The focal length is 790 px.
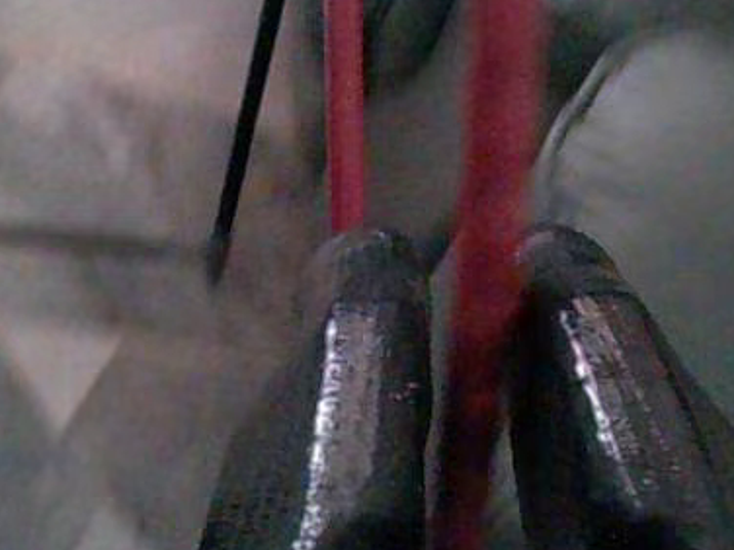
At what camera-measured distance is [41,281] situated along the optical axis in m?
0.789

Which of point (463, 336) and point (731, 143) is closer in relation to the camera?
point (463, 336)

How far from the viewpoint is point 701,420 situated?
66 mm

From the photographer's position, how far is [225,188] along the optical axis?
0.829 meters

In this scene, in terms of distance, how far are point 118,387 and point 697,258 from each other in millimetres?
602

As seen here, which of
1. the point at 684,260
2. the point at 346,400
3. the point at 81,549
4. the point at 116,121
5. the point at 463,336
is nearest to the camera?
the point at 346,400

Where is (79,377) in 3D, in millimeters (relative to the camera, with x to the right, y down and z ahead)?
(-267, 94, 760)

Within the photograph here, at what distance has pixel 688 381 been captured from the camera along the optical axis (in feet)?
0.231

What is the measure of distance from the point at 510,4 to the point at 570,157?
0.280m

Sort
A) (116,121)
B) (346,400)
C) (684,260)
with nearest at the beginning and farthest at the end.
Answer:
1. (346,400)
2. (684,260)
3. (116,121)

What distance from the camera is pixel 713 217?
302mm

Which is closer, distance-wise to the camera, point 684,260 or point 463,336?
point 463,336

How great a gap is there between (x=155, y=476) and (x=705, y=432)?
0.732 meters

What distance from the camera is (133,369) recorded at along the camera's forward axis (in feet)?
2.559

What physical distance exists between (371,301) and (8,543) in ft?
2.320

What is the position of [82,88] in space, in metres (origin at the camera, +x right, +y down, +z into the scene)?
(-0.318, -0.210, 0.889)

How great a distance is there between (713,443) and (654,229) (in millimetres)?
256

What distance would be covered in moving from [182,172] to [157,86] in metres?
0.119

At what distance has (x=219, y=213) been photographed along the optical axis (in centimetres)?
85.7

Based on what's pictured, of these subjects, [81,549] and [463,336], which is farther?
[81,549]

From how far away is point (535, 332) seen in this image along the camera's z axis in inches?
2.95

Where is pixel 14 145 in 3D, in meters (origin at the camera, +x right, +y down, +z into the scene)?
(-0.371, -0.138, 0.842)

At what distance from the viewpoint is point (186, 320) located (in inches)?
32.17
